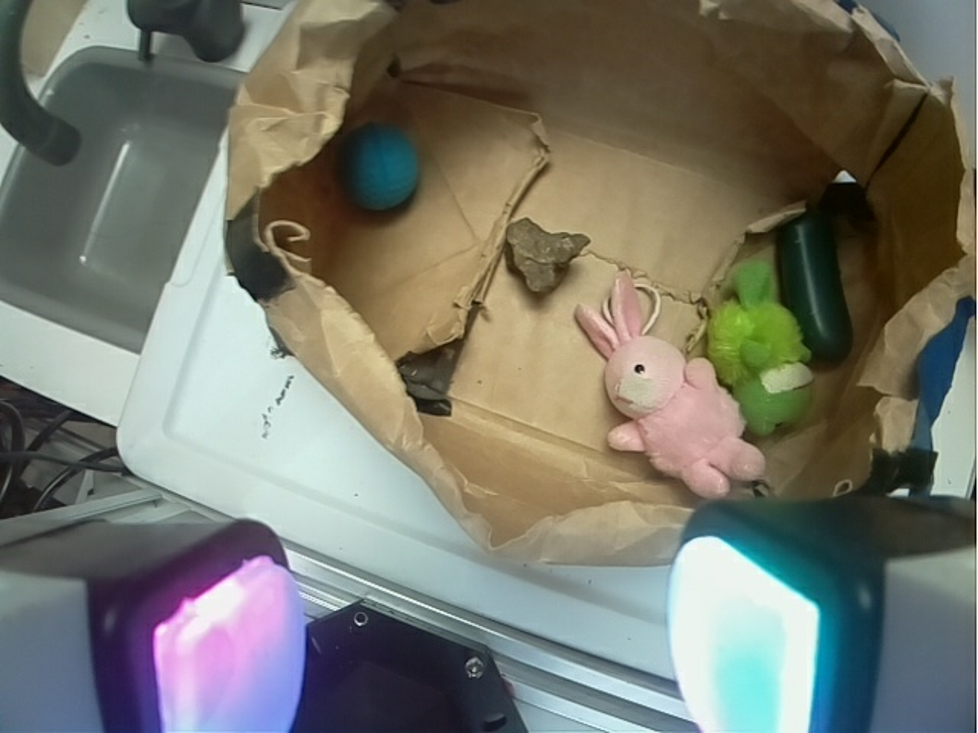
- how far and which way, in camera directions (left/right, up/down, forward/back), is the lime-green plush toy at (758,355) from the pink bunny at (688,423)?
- Right by 0.035 m, up by 0.029 m, forward by 0.007 m.
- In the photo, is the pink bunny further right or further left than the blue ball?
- Right.
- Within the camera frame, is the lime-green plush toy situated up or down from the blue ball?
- Down.
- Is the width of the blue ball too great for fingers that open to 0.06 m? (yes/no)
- No.
